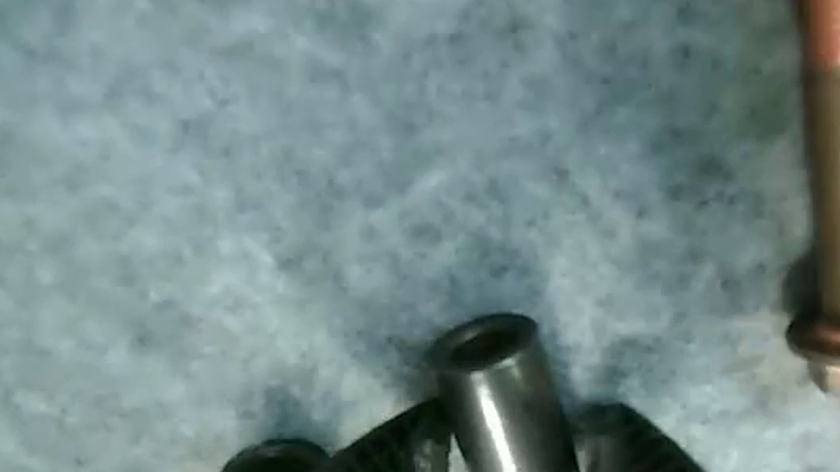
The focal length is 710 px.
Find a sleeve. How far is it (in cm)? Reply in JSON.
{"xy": [506, 412], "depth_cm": 10.2}
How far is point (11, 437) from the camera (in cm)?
12.7
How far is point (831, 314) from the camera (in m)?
0.104
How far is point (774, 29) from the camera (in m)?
0.097
